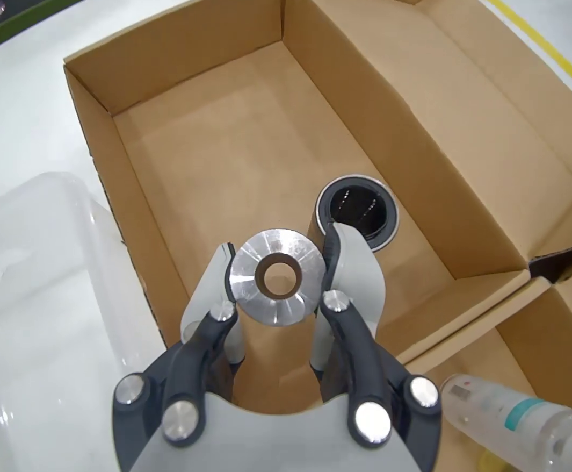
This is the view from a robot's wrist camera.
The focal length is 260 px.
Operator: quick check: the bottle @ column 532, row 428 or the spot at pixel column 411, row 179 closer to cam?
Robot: bottle @ column 532, row 428
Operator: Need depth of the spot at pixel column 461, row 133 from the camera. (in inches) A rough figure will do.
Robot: 7
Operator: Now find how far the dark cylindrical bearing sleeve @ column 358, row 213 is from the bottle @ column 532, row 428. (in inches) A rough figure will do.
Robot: 6
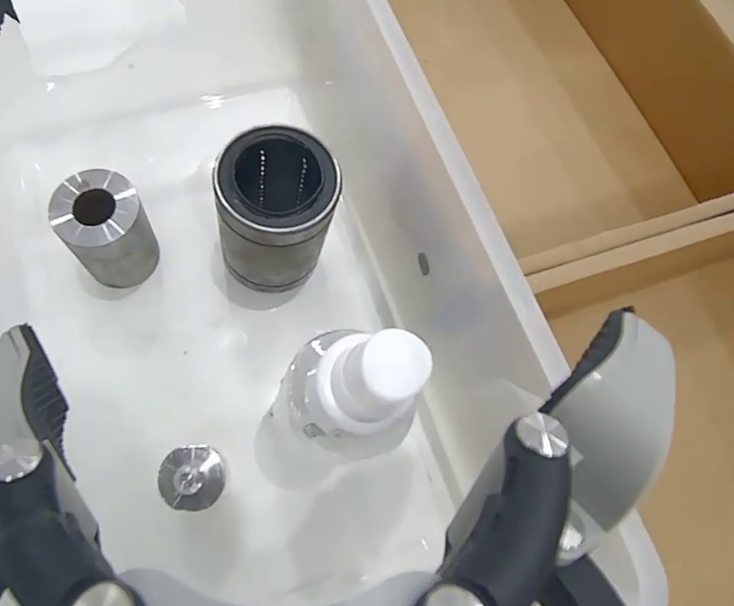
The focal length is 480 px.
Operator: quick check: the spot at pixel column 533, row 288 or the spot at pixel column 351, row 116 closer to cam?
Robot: spot at pixel column 533, row 288
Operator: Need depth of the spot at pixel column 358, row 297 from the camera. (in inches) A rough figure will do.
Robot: 10
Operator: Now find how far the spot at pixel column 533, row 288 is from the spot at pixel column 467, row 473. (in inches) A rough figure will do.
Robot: 4
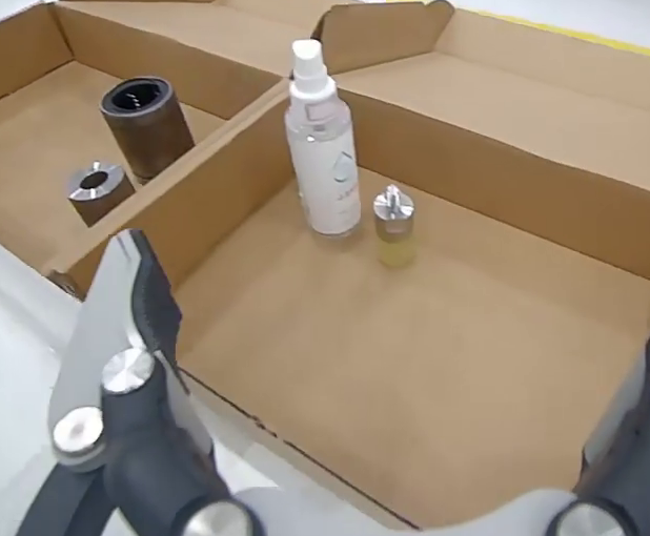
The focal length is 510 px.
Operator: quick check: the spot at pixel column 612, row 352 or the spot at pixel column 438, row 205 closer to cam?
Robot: spot at pixel column 612, row 352
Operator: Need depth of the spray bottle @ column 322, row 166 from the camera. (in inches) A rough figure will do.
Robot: 12
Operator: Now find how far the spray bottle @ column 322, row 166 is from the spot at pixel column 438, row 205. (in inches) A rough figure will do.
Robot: 4
